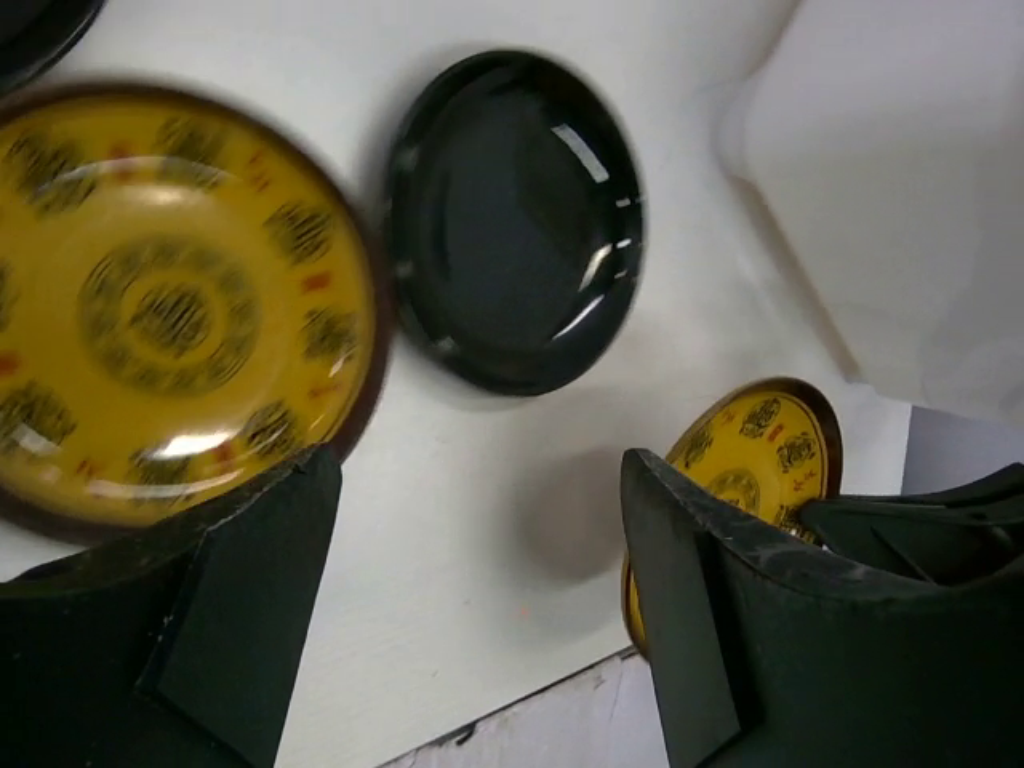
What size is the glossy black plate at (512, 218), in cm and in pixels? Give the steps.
Physical span: about 14.8 cm
Edge pixels: (514, 50), (514, 396)
Span in pixels = 396 - 50 = 346 px
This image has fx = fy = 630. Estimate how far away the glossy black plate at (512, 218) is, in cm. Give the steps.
Depth = focal length * physical span / span in pixels = 630 * 14.8 / 346 = 26.9 cm
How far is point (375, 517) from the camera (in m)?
0.28
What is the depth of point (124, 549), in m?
0.09
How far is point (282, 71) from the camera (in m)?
0.22
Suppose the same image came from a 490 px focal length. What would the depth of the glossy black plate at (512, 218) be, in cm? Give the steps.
Depth = focal length * physical span / span in pixels = 490 * 14.8 / 346 = 21.0 cm
